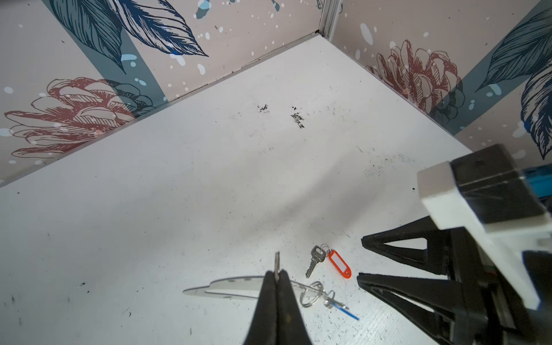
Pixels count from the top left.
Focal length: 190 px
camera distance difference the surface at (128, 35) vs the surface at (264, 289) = 0.305 m.
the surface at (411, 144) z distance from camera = 0.467 m.
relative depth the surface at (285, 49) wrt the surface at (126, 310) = 0.312 m.
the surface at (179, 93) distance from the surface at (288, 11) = 0.386 m.
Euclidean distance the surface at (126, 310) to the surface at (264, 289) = 0.358 m.
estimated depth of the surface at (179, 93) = 0.524 m.
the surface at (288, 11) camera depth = 0.571 m.
